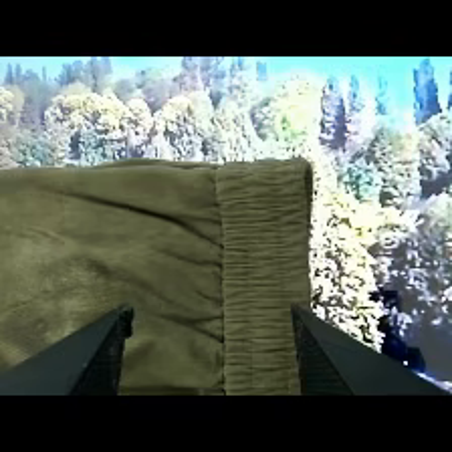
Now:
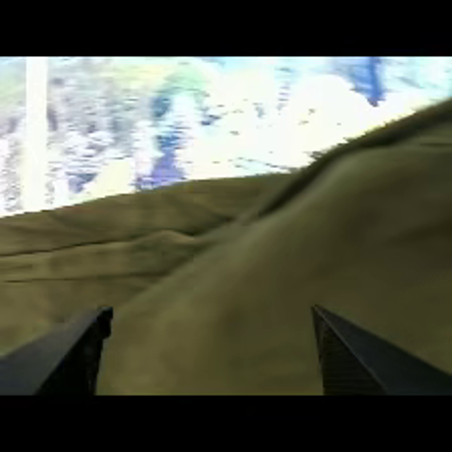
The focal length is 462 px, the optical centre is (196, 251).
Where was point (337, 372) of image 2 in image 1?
on the gripper
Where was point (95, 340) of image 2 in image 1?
on the gripper
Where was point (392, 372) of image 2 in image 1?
on the gripper
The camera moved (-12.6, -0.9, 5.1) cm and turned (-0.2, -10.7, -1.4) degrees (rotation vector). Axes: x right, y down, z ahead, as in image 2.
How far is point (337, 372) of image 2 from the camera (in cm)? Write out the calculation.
Same point in image 1: it moves with the camera, so can't triangulate
Depth by eye ≈ 14.2 cm
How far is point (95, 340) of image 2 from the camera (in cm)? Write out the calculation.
Same point in image 1: it moves with the camera, so can't triangulate
Depth by eye ≈ 14.9 cm
